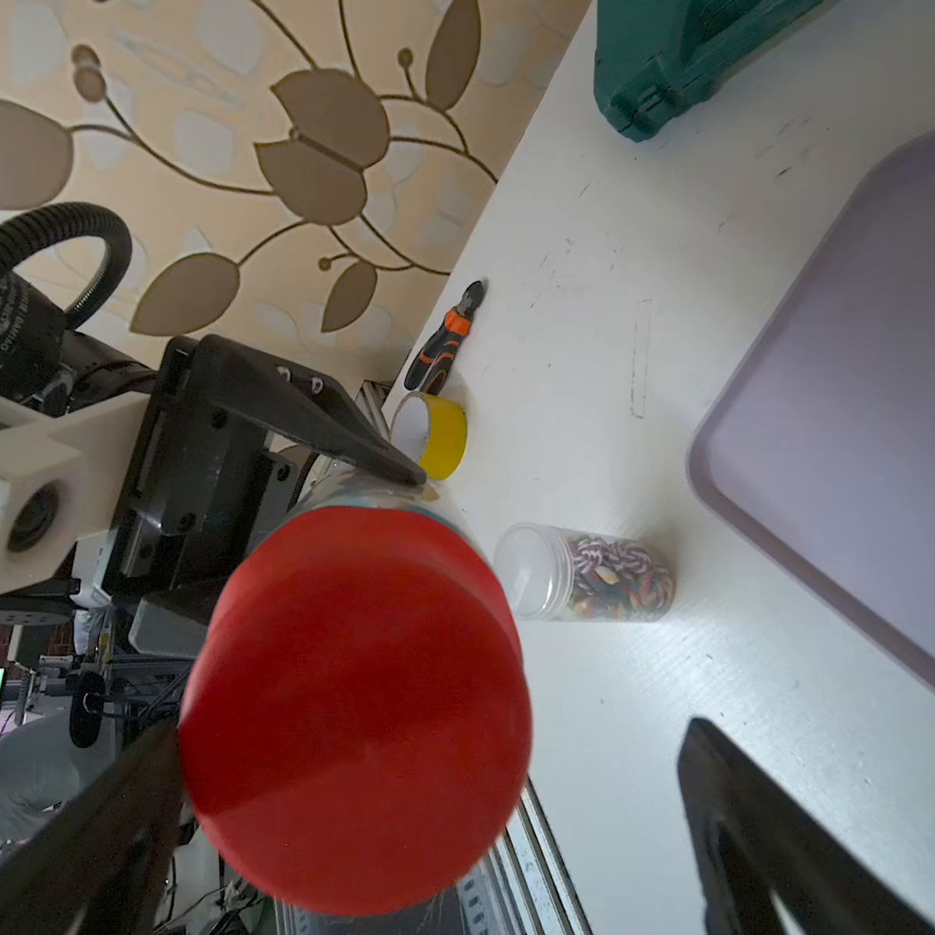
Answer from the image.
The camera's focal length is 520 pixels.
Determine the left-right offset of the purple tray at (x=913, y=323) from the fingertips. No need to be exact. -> Right 25cm
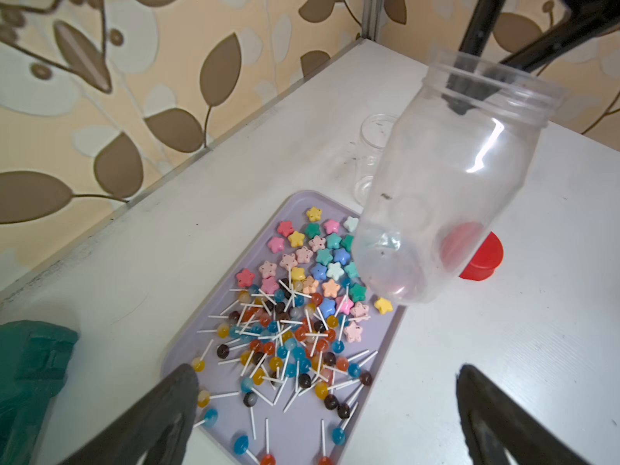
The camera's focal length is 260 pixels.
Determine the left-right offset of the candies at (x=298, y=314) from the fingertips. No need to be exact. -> Left 4cm
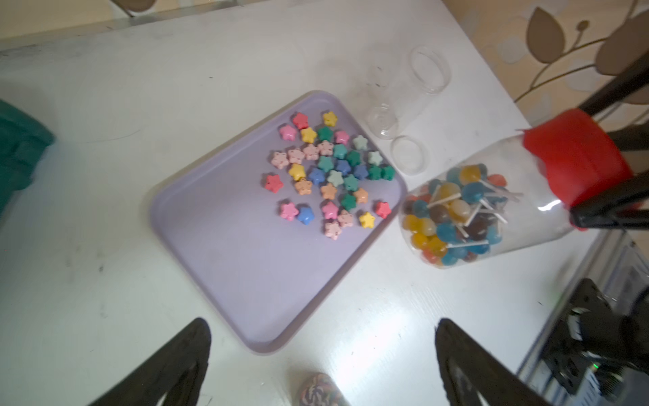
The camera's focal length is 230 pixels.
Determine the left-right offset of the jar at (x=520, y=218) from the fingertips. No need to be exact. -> Right 14cm
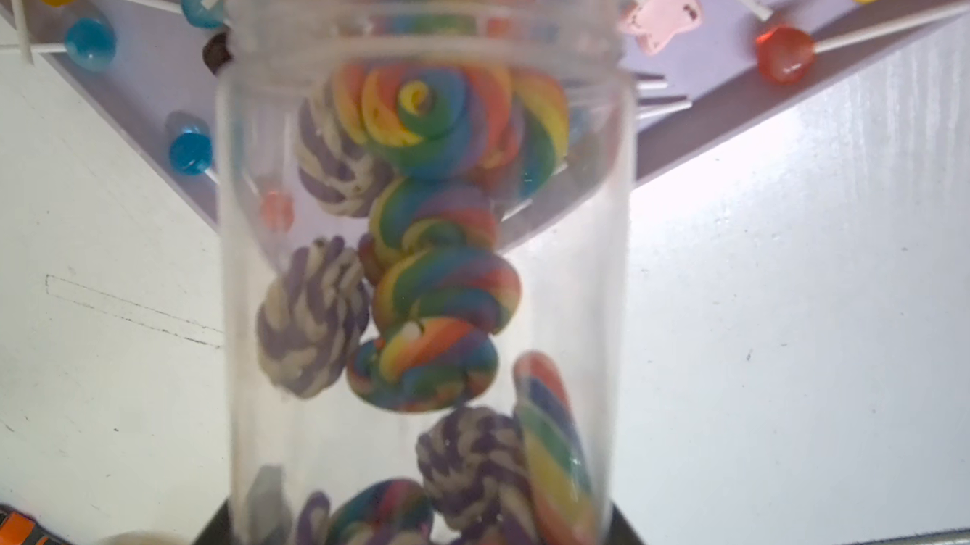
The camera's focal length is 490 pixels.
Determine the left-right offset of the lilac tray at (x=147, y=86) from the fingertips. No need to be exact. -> Left 10cm
